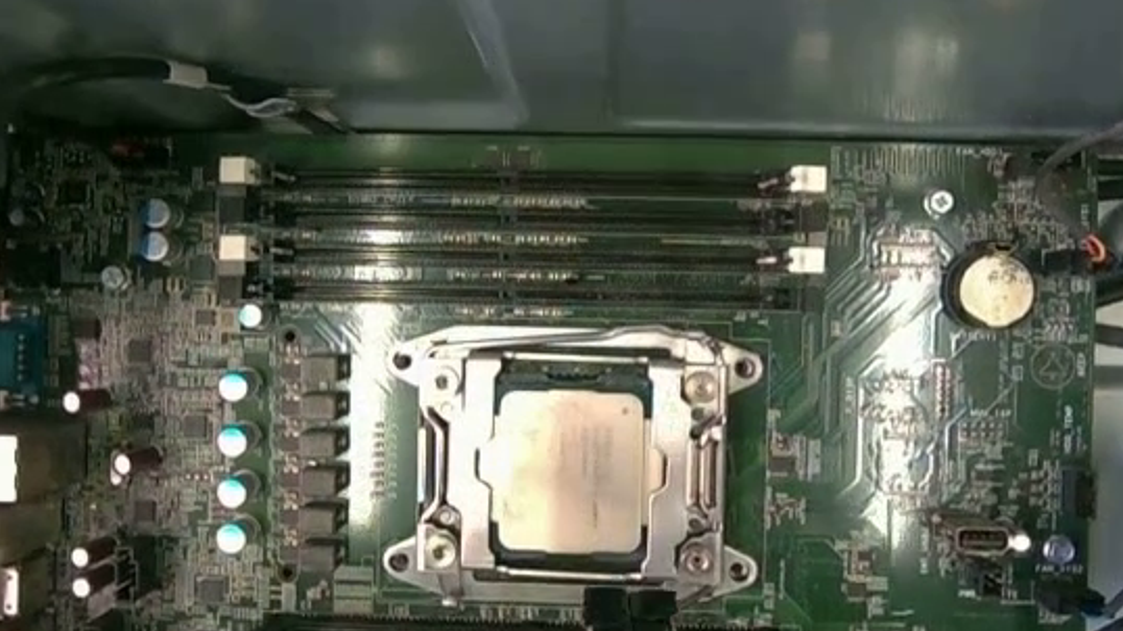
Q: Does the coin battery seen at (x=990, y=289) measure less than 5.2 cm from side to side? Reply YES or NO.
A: YES
